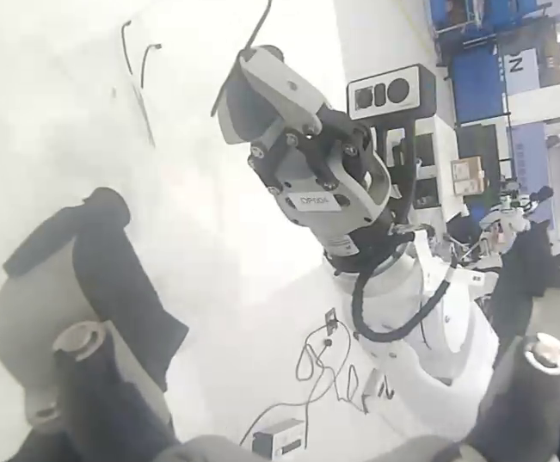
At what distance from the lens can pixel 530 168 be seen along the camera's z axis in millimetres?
5066

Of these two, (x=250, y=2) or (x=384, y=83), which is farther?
(x=250, y=2)

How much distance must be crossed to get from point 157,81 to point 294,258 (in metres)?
0.26

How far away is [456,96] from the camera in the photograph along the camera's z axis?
189.35 inches

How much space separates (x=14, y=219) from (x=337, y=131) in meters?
0.20

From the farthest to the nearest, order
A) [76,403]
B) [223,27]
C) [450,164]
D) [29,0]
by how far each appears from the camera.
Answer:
[450,164] > [223,27] > [29,0] > [76,403]

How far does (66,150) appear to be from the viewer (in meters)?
0.28

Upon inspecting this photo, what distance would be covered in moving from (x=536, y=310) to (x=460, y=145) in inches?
116.05

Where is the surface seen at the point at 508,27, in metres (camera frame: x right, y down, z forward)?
(2.917, -2.581, 4.406)

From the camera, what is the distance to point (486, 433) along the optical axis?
63 mm

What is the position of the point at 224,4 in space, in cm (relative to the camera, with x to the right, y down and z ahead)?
(-5.8, -25.2, 42.8)

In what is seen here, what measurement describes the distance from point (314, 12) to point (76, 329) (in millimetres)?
673

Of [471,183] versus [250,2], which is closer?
[250,2]

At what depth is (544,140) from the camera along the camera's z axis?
16.671 feet

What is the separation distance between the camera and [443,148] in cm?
203.9

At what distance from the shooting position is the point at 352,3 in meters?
2.73

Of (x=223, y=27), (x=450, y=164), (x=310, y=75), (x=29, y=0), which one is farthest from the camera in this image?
(x=450, y=164)

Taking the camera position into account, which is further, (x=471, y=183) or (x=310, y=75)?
(x=471, y=183)

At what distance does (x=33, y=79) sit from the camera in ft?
0.86

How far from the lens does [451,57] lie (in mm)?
4768

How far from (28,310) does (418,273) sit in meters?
0.22

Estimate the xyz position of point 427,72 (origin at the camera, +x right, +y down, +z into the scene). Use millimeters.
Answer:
(111, -119, 268)

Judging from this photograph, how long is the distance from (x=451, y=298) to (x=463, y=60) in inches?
217.04
